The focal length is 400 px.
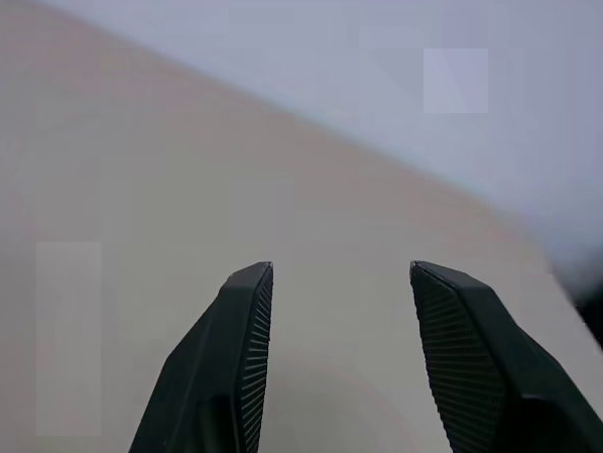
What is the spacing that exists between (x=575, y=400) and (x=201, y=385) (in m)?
0.056

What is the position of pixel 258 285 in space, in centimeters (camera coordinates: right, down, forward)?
(-0.9, 1.2, 8.3)

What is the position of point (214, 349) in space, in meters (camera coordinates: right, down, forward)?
(-0.014, 0.020, 0.064)

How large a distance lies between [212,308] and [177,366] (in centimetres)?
1.2

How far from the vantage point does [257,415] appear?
0.073 m

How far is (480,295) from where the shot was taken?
0.249 ft

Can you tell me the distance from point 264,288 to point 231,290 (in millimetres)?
10

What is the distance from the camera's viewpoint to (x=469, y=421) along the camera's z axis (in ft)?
0.228

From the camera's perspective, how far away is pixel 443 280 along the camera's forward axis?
0.083m

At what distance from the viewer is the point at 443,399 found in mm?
80

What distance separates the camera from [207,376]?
0.060 metres

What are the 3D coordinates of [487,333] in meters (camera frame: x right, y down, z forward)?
(0.031, 0.018, 0.067)

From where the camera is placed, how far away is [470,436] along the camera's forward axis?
2.73 inches

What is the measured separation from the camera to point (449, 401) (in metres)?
0.078

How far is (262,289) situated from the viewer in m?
0.083
